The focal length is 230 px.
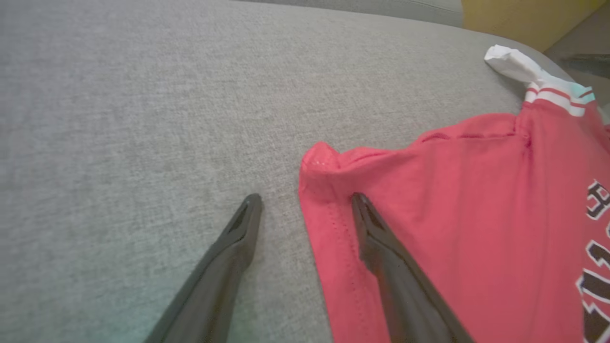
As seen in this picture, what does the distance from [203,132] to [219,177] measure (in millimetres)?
25

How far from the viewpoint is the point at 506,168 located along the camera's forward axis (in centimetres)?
14.2

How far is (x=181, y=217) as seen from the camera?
89 millimetres

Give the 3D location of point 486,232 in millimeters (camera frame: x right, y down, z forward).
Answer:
(93, 26, 117)

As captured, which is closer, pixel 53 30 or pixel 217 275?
pixel 217 275

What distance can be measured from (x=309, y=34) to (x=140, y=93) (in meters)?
0.126

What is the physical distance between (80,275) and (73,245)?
1.1 cm

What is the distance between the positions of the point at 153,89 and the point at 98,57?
0.036 metres

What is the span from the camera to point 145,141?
0.098 m

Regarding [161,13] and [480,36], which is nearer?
[161,13]

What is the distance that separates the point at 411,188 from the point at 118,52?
0.541ft

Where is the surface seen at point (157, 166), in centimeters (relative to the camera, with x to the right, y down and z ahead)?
(-6.0, -0.7, 9.5)

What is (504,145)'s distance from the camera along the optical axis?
15.1 centimetres

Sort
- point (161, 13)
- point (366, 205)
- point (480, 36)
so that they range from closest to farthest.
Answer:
point (366, 205)
point (161, 13)
point (480, 36)

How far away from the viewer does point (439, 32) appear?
0.251 m

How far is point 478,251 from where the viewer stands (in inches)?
4.36

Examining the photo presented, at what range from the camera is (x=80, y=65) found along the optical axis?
10.7 centimetres

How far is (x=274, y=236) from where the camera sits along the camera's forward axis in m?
0.095

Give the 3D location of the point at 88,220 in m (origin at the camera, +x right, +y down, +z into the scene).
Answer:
(-0.077, 0.013, 0.080)

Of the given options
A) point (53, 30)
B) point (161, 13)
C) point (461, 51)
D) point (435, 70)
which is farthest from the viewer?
point (461, 51)

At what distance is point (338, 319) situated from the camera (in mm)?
86

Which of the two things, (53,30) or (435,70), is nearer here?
(53,30)
